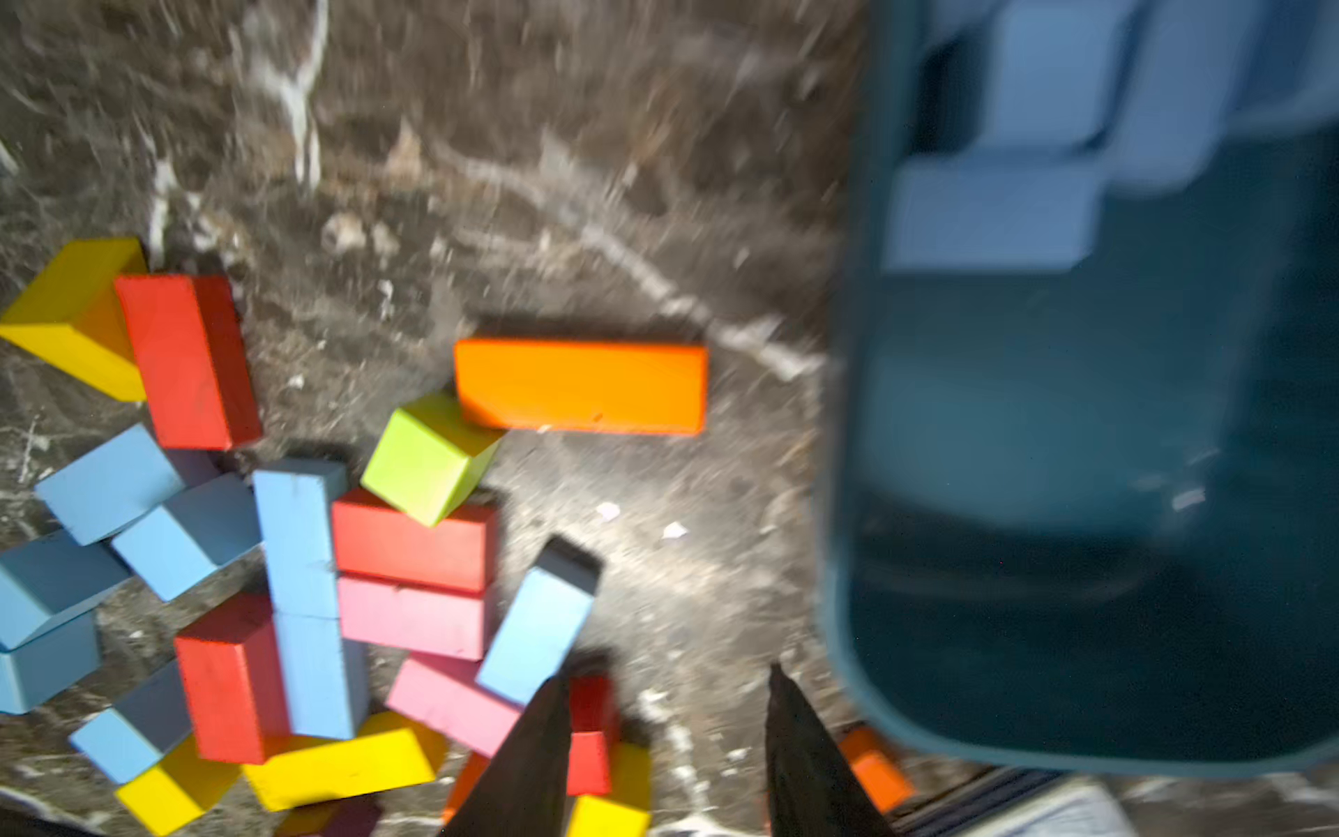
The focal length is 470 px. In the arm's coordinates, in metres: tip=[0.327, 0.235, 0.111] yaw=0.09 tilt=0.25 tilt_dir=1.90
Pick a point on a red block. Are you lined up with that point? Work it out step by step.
Red block: at (183, 329)
Going straight down, the gripper lands at: (680, 507)
Error right in the image ≈ -0.178 m
Error up in the image ≈ 0.064 m
Image right, in the arm's axes = (cos(yaw), sin(yaw)) = (cos(0.09), sin(0.09)) = (0.996, 0.090)
Image up, in the arm's axes = (-sin(yaw), cos(yaw)) = (-0.090, 0.996)
Move = error right * image right + error up * image up = -0.178 * (0.996, 0.090) + 0.064 * (-0.090, 0.996) = (-0.183, 0.048) m
New position = tip + move = (0.327, 0.235) + (-0.183, 0.048) = (0.144, 0.283) m
Length of the move = sqrt((-0.183)^2 + 0.048^2) = 0.189 m
Lined up (within 0.02 m)? 0.189 >= 0.02, so no
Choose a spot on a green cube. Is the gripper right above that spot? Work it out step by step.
Green cube: at (434, 451)
Going straight down, the gripper lands at: (680, 507)
Error right in the image ≈ -0.082 m
Error up in the image ≈ 0.028 m
Image right, in the arm's axes = (cos(yaw), sin(yaw)) = (cos(0.09), sin(0.09)) = (0.996, 0.090)
Image up, in the arm's axes = (-sin(yaw), cos(yaw)) = (-0.090, 0.996)
Move = error right * image right + error up * image up = -0.082 * (0.996, 0.090) + 0.028 * (-0.090, 0.996) = (-0.084, 0.021) m
New position = tip + move = (0.327, 0.235) + (-0.084, 0.021) = (0.243, 0.256) m
Length of the move = sqrt((-0.084)^2 + 0.021^2) = 0.087 m
Lined up (within 0.02 m)? 0.087 >= 0.02, so no
